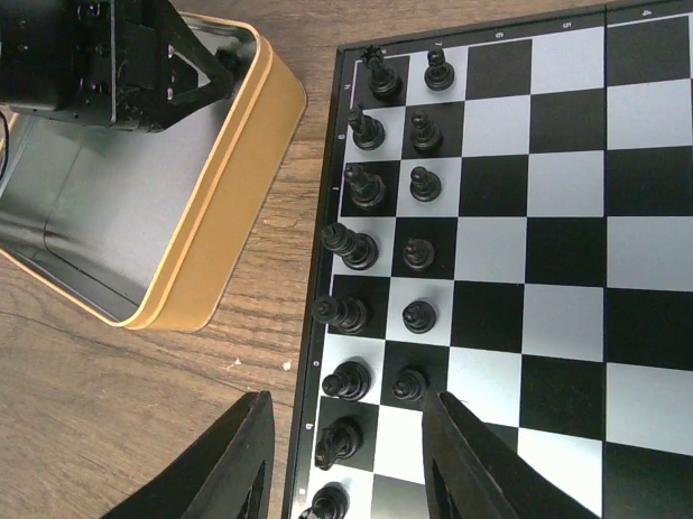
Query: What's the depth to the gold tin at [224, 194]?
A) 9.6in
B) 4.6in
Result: A) 9.6in
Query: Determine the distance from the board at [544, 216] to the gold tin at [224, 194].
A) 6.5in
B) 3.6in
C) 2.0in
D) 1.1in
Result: A) 6.5in
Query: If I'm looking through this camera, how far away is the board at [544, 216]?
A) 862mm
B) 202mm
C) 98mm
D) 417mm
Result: B) 202mm
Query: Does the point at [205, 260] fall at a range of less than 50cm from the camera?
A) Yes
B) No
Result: A) Yes
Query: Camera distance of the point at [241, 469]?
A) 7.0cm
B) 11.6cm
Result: A) 7.0cm
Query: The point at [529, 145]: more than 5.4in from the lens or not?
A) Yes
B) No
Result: A) Yes
